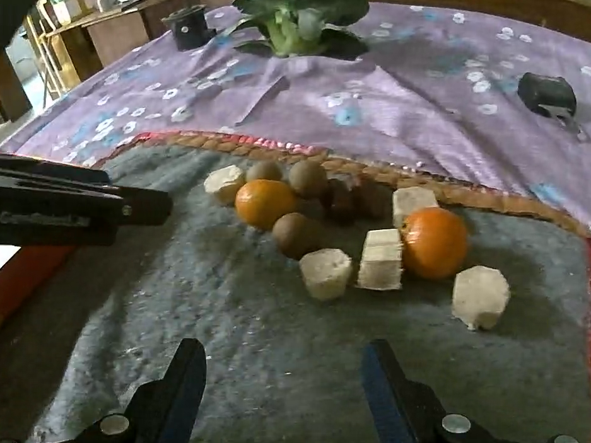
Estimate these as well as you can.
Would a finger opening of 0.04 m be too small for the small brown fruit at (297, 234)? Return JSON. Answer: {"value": false}
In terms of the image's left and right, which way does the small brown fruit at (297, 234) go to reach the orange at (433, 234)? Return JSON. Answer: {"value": "right"}
